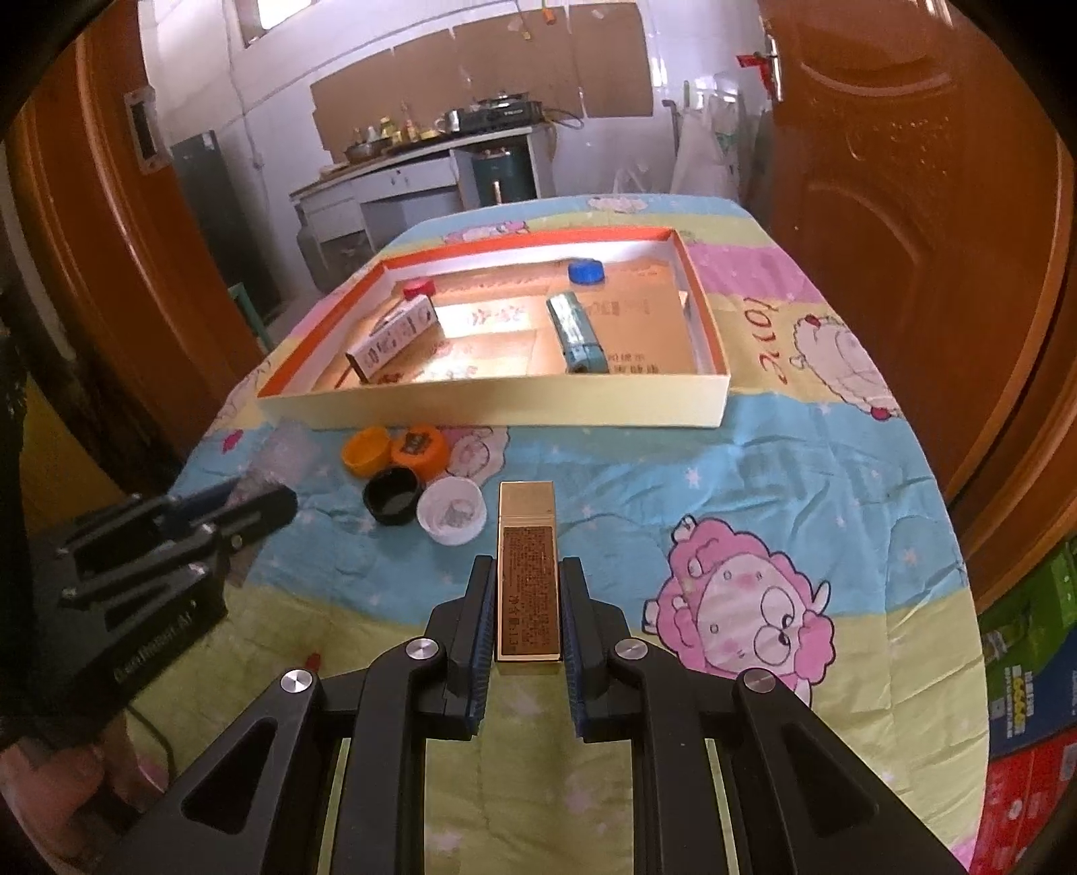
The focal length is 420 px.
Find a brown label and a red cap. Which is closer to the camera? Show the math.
Brown label: at (529, 624), depth: about 9.9 cm
Red cap: at (424, 281), depth: about 36.2 cm
Depths: 9.9 < 36.2
Answer: brown label
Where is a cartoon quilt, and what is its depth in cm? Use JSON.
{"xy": [787, 539], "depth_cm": 15.2}
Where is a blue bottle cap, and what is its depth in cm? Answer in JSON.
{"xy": [585, 271], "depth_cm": 31.3}
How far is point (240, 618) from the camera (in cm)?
16.8
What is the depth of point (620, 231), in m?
0.329
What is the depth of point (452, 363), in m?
0.273
